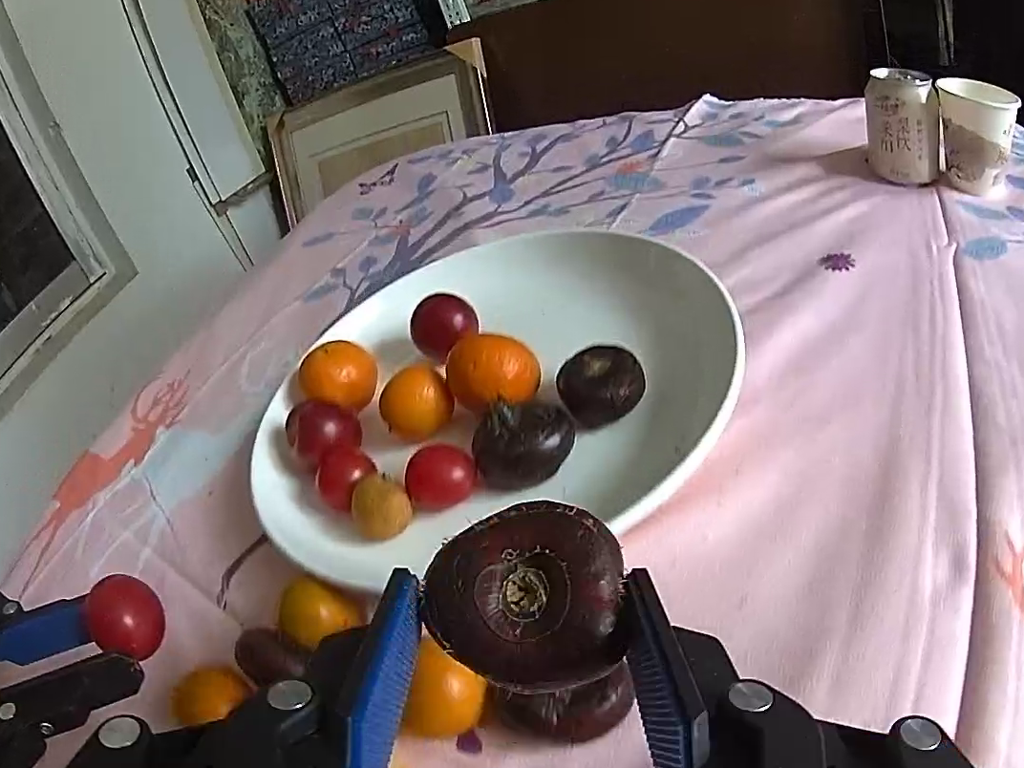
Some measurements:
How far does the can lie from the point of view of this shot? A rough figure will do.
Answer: Estimated at 33 cm.
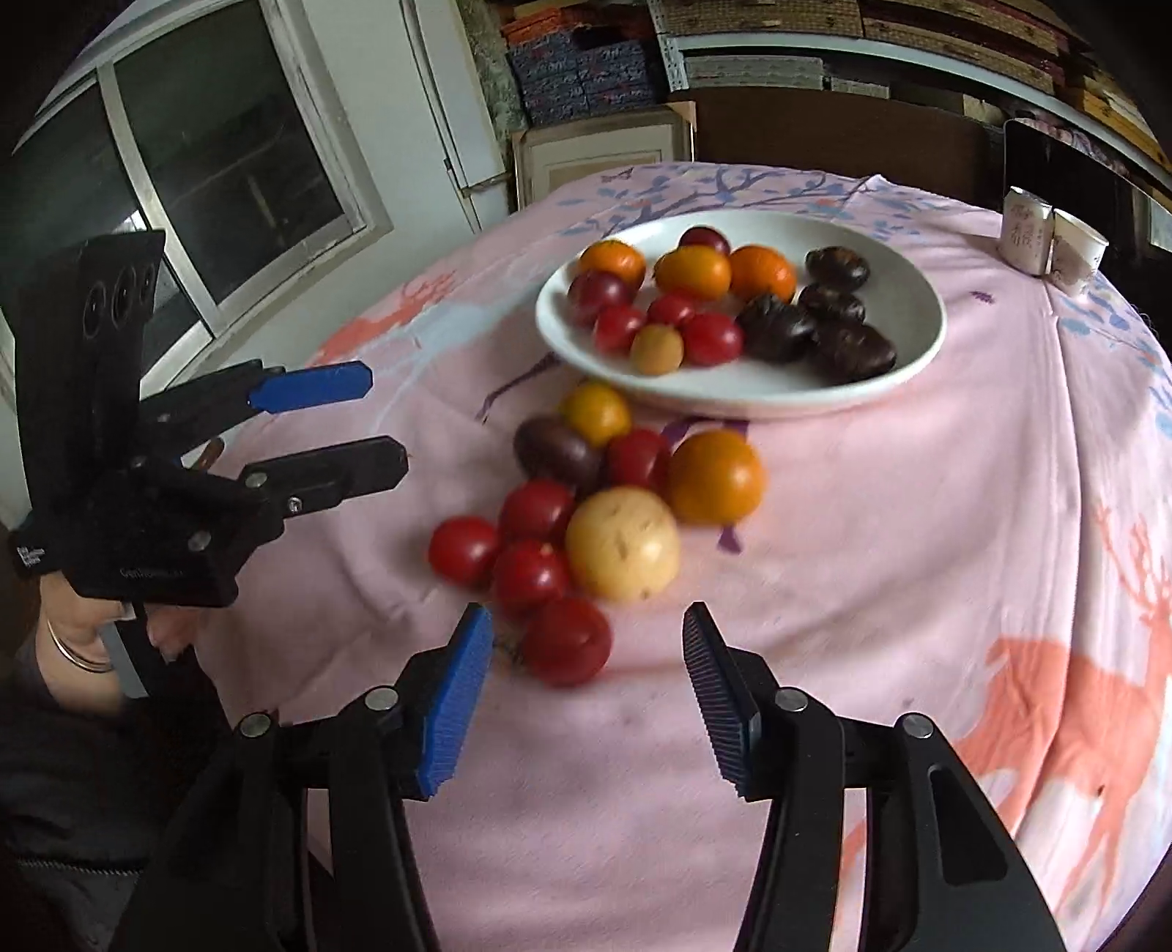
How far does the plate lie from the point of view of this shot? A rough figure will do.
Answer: Estimated at 17 cm.
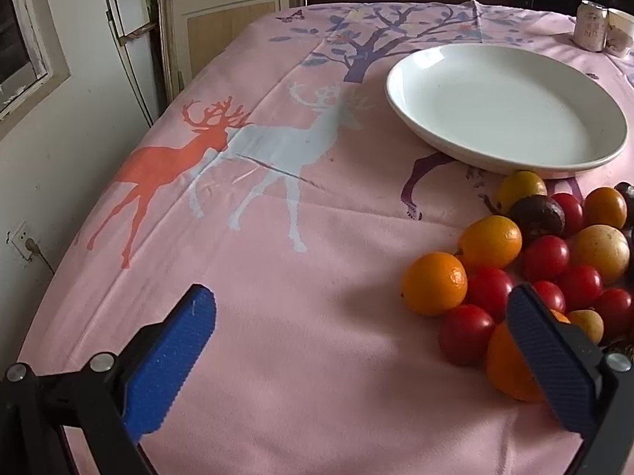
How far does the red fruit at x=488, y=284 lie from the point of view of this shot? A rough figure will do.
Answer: Estimated at 18 cm.
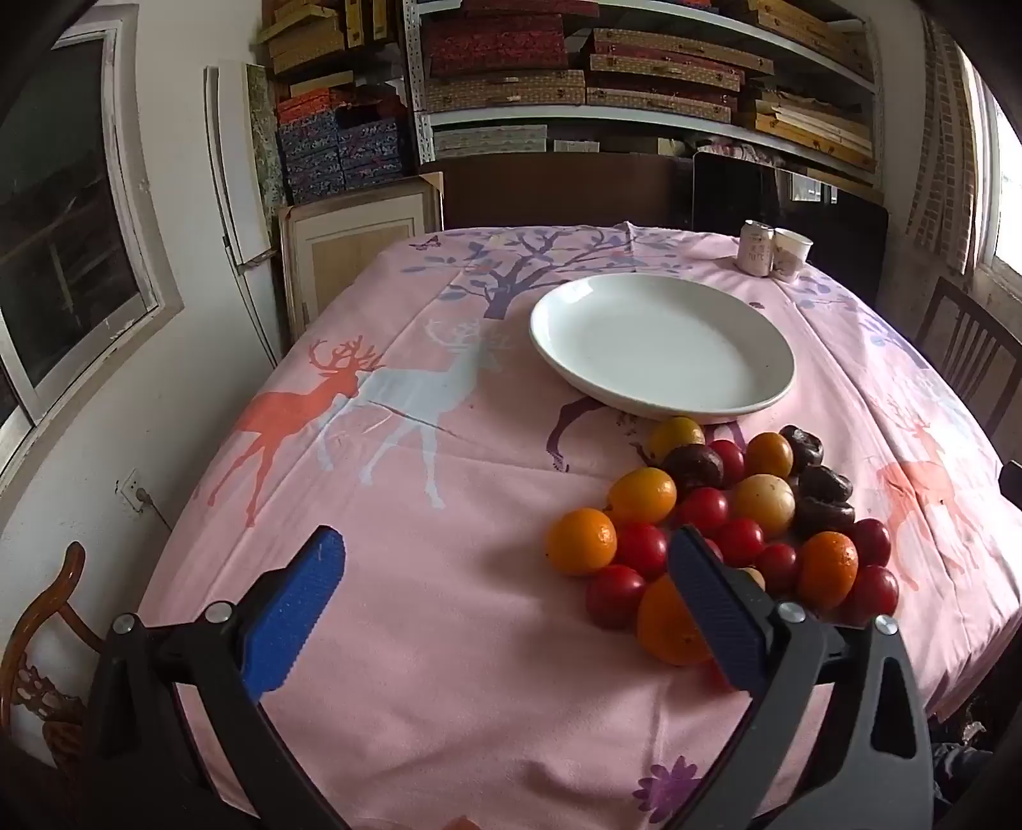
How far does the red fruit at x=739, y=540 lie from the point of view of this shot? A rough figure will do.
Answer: Estimated at 18 cm.
